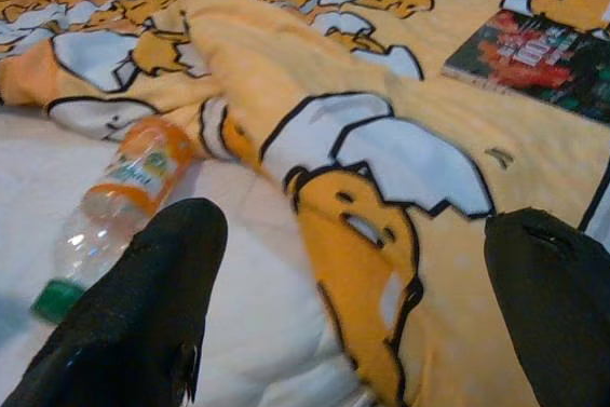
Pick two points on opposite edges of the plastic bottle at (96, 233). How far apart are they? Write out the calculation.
Real span ≈ 17.4 cm
Edge pixels: (35, 314), (177, 127)
Span in the image = √((177 - 35)² + (314 - 127)²) = 235 px
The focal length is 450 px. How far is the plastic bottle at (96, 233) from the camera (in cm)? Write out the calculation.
Distance from the camera = focal length × real span / span in the image = 450 × 17.4 / 235 = 33.3 cm
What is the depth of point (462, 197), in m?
0.306
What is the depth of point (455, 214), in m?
0.298
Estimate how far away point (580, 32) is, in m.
0.478
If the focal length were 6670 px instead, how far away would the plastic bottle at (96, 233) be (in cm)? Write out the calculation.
Distance from the camera = focal length × real span / span in the image = 6670 × 17.4 / 235 = 493.9 cm
